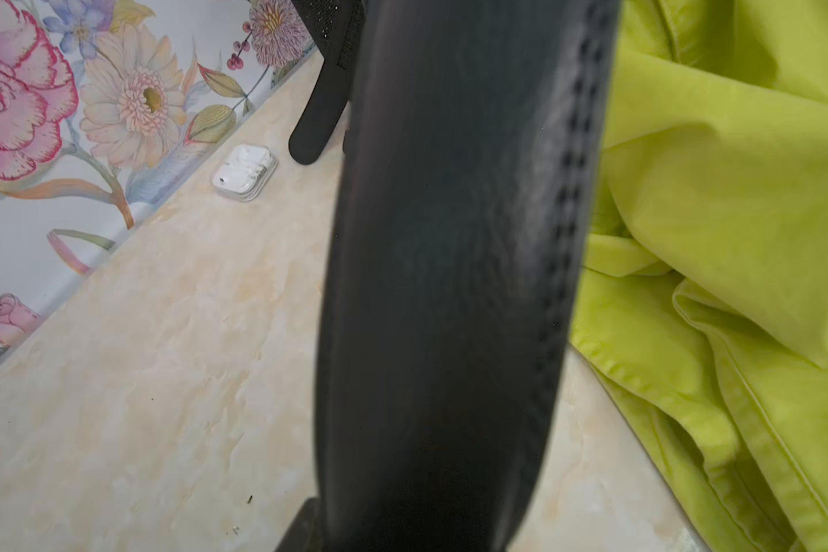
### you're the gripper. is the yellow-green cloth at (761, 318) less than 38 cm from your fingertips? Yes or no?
yes

